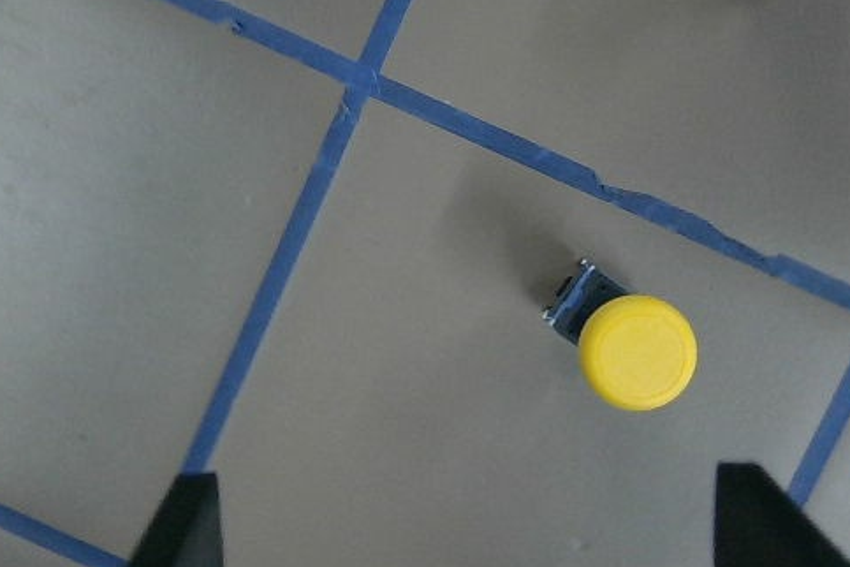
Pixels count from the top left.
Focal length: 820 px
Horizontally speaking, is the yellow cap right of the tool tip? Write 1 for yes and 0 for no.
1

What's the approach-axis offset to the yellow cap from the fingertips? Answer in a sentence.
The forward distance from the fingertips along the gripper's pointing direction to the yellow cap is 4.6 inches.

